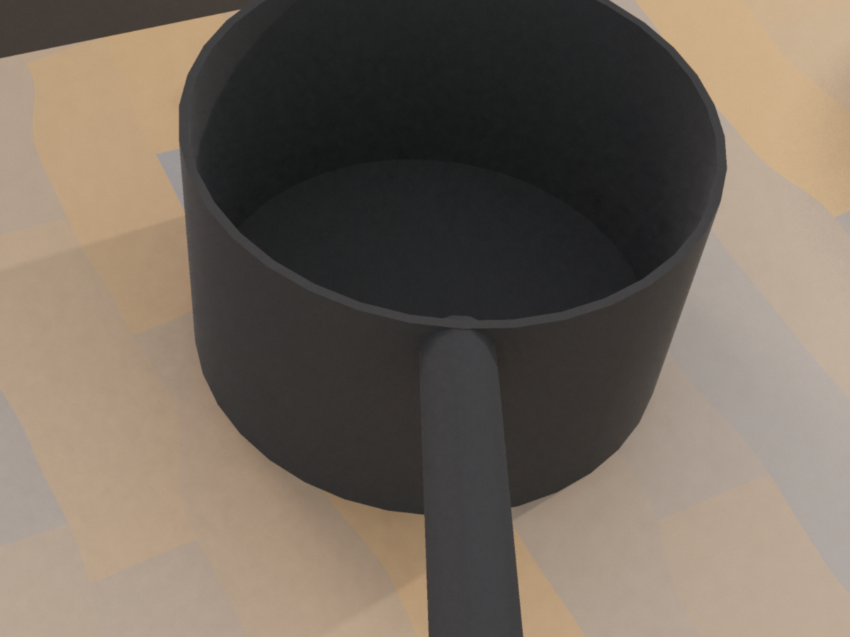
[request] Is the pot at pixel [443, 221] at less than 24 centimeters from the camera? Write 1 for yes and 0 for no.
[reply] 0
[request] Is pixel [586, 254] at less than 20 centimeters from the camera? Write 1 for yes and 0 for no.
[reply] 0
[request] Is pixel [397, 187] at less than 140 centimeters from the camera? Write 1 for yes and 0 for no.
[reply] 1
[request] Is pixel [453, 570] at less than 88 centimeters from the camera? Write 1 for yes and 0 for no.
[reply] 1
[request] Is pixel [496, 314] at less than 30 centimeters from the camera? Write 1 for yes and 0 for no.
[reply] 0
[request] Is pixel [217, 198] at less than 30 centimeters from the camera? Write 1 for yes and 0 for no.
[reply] 0
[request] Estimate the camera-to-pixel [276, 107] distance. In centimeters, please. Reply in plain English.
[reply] 56.5 centimeters from the camera.
